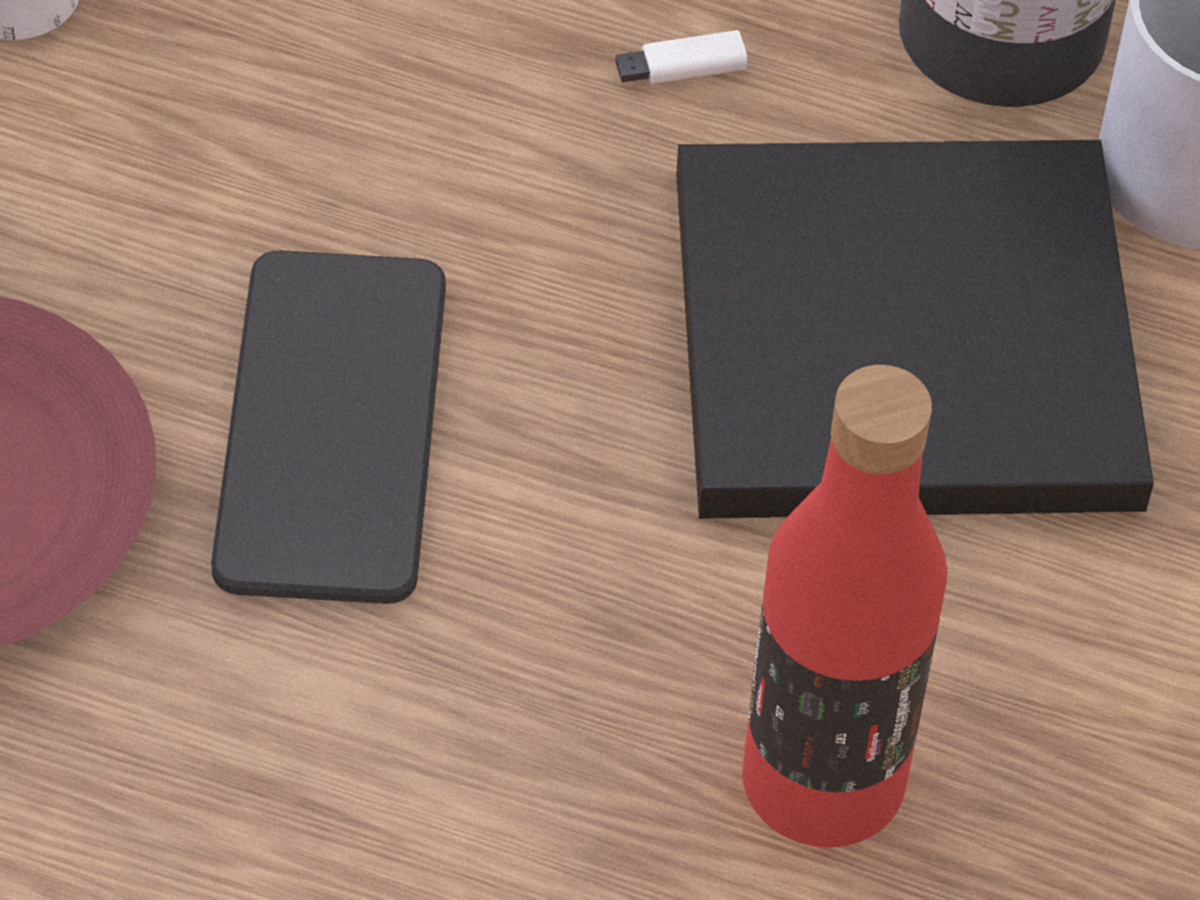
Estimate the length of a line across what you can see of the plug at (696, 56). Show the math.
Real span ≈ 5.3 cm
Endpoints: (617, 68), (744, 49)
Apparent span = √((744 − 617)² + (68 − 49)²) = 128 px
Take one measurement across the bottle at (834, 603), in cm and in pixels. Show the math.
Real span ≈ 5.8 cm
Endpoints: (763, 594), (939, 617)
Apparent span = √((939 − 763)² + (617 − 594)²) = 177 px
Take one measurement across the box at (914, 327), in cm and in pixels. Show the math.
Real span ≈ 17.3 cm
Endpoints: (686, 331), (1129, 324)
Apparent span = √((1129 − 686)² + (331 − 324)²) = 443 px
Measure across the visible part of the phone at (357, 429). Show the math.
Real span ≈ 7.7 cm
Endpoints: (231, 417), (431, 436)
Apparent span = √((431 − 231)² + (436 − 417)²) = 201 px
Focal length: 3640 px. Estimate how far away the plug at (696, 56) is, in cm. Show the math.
Depth = focal length × real span ÷ apparent span = 3640 × 5.3 ÷ 128 = 150.7 cm
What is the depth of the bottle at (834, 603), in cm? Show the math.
Depth = focal length × real span ÷ apparent span = 3640 × 5.8 ÷ 177 = 119.3 cm
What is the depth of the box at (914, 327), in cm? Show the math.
Depth = focal length × real span ÷ apparent span = 3640 × 17.3 ÷ 443 = 142.1 cm
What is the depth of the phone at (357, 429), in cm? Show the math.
Depth = focal length × real span ÷ apparent span = 3640 × 7.7 ÷ 201 = 139.4 cm
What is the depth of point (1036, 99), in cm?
150.5
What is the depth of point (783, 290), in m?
1.422
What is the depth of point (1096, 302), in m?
1.424
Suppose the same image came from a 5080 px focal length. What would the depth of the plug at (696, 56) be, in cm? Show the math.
Depth = focal length × real span ÷ apparent span = 5080 × 5.3 ÷ 128 = 210.3 cm
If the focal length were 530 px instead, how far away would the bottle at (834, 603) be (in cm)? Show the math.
Depth = focal length × real span ÷ apparent span = 530 × 5.8 ÷ 177 = 17.4 cm
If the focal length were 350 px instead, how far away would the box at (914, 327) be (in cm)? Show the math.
Depth = focal length × real span ÷ apparent span = 350 × 17.3 ÷ 443 = 13.7 cm
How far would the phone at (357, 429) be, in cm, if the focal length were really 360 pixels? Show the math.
Depth = focal length × real span ÷ apparent span = 360 × 7.7 ÷ 201 = 13.8 cm
